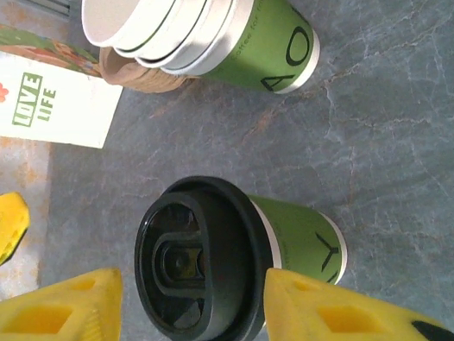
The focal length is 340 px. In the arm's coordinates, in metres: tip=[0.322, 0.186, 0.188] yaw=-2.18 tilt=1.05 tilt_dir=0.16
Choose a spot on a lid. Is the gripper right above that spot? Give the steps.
Lid: at (202, 210)
Where the gripper would land: (413, 255)
Offset right in the image ≈ -0.039 m
Offset up in the image ≈ 0.024 m
Image right, in the arm's axes = (cos(yaw), sin(yaw)) = (cos(-2.18), sin(-2.18)) = (-0.572, -0.820)
Image up, in the arm's axes = (-sin(yaw), cos(yaw)) = (0.820, -0.572)
Move = offset right × image right + offset up × image up = -0.039 × (-0.572, -0.820) + 0.024 × (0.820, -0.572) = (0.042, 0.018) m
Target = tip + move = (0.322, 0.186) + (0.042, 0.018) = (0.364, 0.204) m
Distance to move = √(0.042² + 0.018²) = 0.046 m
Lined up (within 0.02 m)? 0.046 ≥ 0.02, so no
